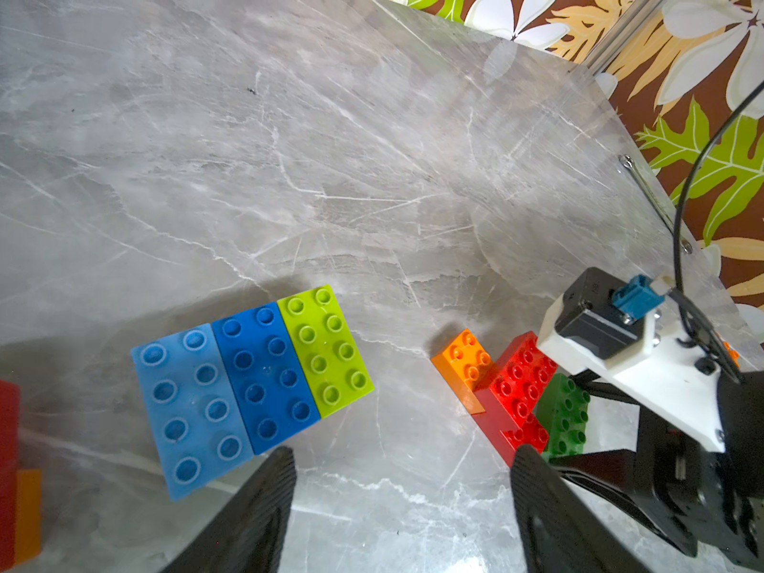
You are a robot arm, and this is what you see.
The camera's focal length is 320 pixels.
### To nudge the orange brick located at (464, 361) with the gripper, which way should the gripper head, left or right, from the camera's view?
Right.

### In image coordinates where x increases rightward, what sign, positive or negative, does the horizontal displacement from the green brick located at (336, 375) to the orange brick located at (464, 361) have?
Positive.

